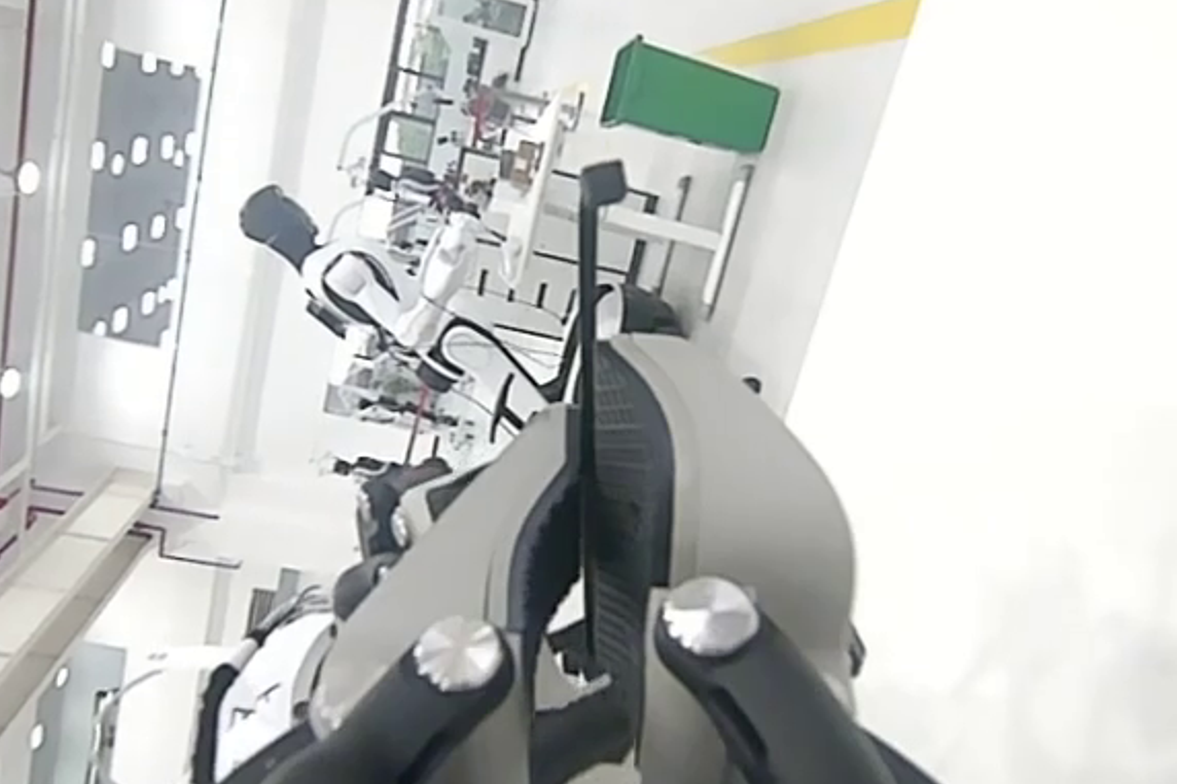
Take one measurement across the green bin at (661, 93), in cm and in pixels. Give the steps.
Real size ≈ 47.1 cm
Edge pixels: (611, 79), (772, 113)
Size in the image = √((772 − 611)² + (113 − 79)²) = 165 px
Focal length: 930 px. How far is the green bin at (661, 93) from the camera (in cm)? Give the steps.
Depth = focal length × real size / size in the image = 930 × 47.1 / 165 = 265.5 cm
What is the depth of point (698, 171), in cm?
310.7
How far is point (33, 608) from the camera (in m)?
5.901
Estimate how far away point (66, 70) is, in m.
6.183
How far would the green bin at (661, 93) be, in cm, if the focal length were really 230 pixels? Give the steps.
Depth = focal length × real size / size in the image = 230 × 47.1 / 165 = 65.7 cm
